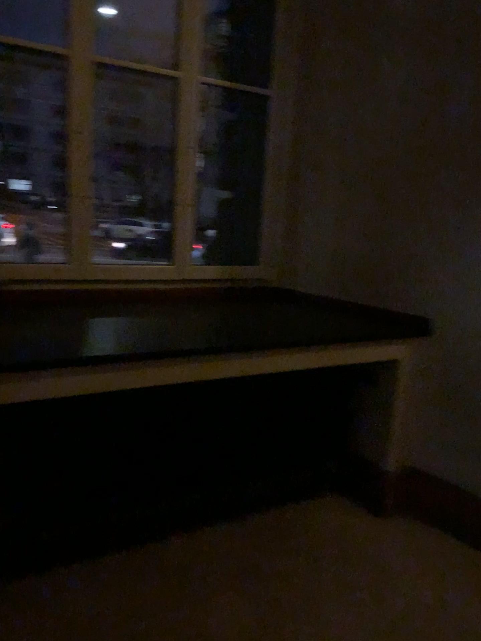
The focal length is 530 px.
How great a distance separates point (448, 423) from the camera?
7.95ft

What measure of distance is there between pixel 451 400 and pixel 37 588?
185 cm

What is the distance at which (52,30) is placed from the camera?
7.77 ft

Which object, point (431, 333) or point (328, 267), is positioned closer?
point (431, 333)

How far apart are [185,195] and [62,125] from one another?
2.24 ft

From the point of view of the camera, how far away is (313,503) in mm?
2600

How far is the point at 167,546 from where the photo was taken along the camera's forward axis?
2.19m

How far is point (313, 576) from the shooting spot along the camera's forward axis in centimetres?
207

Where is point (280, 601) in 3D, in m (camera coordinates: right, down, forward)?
(0.15, 1.04, 1.92)

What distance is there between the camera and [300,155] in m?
2.94

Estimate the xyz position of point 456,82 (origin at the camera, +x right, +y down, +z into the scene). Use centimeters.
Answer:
(92, -98, 225)

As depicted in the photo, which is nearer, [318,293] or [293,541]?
[293,541]

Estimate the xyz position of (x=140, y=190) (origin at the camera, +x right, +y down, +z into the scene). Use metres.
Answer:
(-0.51, -0.64, 2.75)

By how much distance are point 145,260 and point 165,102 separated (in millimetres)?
812

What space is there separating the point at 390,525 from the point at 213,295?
149cm

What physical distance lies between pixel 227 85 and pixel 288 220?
0.86 metres

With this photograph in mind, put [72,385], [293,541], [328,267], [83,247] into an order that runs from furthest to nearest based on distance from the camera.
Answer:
[328,267], [83,247], [293,541], [72,385]

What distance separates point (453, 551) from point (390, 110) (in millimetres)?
2004

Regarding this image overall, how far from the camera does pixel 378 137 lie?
2564mm

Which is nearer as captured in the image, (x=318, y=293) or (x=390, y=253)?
(x=390, y=253)

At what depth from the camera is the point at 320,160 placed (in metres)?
2.84

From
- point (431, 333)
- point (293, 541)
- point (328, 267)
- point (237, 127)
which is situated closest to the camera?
point (293, 541)

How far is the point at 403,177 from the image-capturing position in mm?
2477
